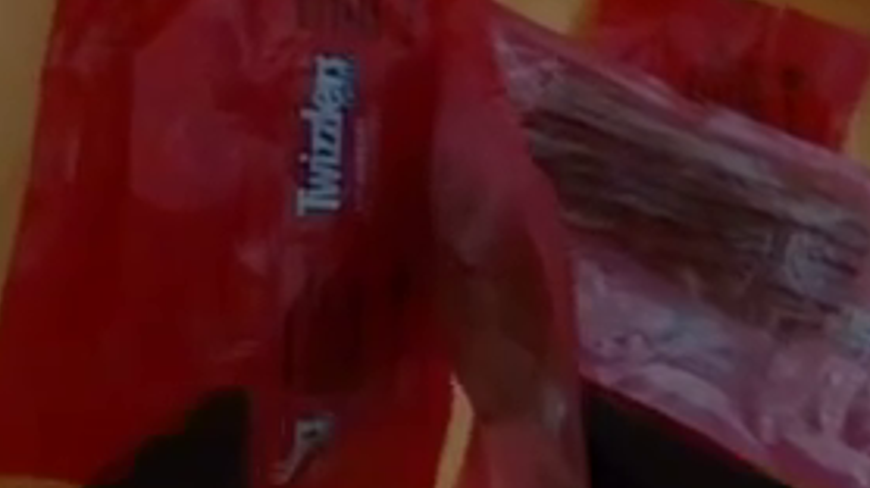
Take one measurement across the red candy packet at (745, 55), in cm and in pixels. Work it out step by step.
Physical size ≈ 5.5 cm
Opposite edges: (598, 3), (860, 96)
Size in pixels = √((860 − 598)² + (96 − 3)²) = 278 px
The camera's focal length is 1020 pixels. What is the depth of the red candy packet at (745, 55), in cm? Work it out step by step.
Distance from the camera = focal length × physical size ÷ size in pixels = 1020 × 5.5 ÷ 278 = 20.2 cm
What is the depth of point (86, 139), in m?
0.160
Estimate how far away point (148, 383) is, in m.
0.157
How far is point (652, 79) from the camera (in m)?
0.180
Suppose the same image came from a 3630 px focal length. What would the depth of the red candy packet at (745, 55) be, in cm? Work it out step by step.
Distance from the camera = focal length × physical size ÷ size in pixels = 3630 × 5.5 ÷ 278 = 71.8 cm
